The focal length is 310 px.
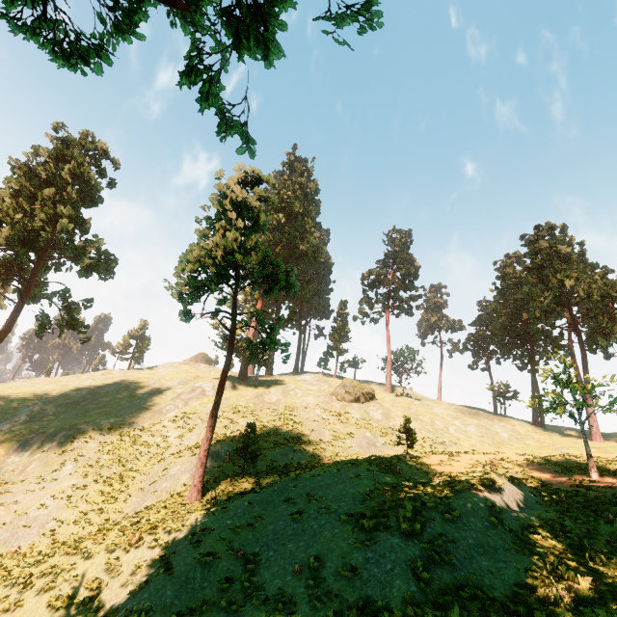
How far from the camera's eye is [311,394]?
42.4 m

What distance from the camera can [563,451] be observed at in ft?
99.2

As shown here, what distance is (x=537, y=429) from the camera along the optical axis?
42.0 meters

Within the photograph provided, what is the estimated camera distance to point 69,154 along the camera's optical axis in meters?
33.9

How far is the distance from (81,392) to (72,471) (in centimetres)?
2296

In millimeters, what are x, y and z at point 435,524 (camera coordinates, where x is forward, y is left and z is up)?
(10688, -4392, -7498)

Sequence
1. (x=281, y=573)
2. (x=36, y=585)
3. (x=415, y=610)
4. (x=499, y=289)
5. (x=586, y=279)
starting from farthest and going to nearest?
(x=499, y=289) > (x=586, y=279) > (x=36, y=585) > (x=281, y=573) > (x=415, y=610)

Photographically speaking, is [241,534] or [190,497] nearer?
[241,534]

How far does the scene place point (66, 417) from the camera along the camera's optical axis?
35.2m

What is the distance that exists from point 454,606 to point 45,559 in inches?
711

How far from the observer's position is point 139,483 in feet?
79.2

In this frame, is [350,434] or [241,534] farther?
[350,434]

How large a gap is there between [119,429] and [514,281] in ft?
204

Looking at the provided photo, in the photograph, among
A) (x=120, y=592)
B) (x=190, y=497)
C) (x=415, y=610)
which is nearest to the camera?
(x=415, y=610)

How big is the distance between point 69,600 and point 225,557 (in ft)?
21.2

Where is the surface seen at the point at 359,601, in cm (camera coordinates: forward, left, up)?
(856, -140, -812)

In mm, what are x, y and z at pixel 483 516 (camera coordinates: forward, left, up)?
(10977, -6226, -7392)

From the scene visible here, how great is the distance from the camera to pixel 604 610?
726 cm

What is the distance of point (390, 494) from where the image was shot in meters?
13.2

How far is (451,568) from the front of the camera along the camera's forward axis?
30.5 feet

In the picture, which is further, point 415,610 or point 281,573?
point 281,573

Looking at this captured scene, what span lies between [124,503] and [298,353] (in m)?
42.8

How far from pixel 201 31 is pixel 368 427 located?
3498 cm
